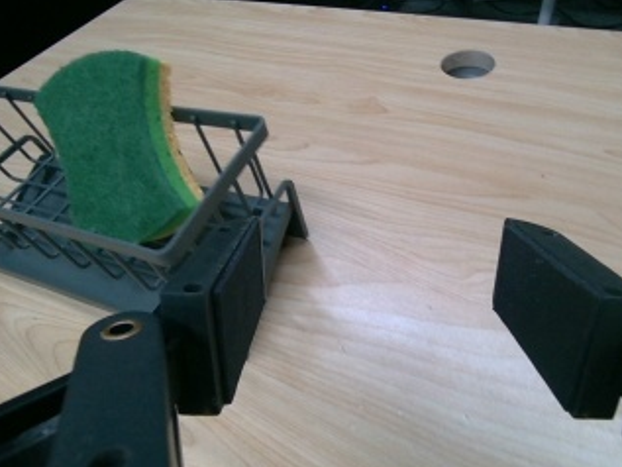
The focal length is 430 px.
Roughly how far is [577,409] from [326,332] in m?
0.187

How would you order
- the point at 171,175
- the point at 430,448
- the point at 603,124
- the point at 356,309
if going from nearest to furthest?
1. the point at 430,448
2. the point at 171,175
3. the point at 356,309
4. the point at 603,124

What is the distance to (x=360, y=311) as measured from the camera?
0.841ft

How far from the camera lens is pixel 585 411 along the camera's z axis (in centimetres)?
7.2

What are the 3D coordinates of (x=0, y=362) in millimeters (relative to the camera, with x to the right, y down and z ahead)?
(-198, 83, 288)

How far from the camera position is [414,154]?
0.330 meters

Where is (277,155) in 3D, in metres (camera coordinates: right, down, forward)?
(-0.027, -0.065, 0.361)

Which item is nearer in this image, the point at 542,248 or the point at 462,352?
the point at 542,248

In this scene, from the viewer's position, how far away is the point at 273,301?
0.274 m

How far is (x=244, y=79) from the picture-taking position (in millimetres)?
451

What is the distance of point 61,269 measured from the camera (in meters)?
0.298

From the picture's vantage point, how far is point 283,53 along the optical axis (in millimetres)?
469

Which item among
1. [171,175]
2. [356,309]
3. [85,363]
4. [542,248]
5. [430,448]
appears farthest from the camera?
[356,309]

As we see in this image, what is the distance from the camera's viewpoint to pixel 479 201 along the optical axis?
28.9 centimetres

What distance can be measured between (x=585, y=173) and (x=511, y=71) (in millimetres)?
137

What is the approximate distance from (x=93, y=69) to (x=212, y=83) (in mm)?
242

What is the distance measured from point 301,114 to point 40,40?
2.713 feet

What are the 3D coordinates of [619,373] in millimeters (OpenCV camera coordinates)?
(52, 24, 68)

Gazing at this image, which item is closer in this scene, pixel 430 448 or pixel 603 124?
pixel 430 448

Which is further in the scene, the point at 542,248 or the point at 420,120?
the point at 420,120

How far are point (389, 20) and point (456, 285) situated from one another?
13.72 inches

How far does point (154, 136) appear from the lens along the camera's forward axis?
0.736 ft

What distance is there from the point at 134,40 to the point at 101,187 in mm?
411
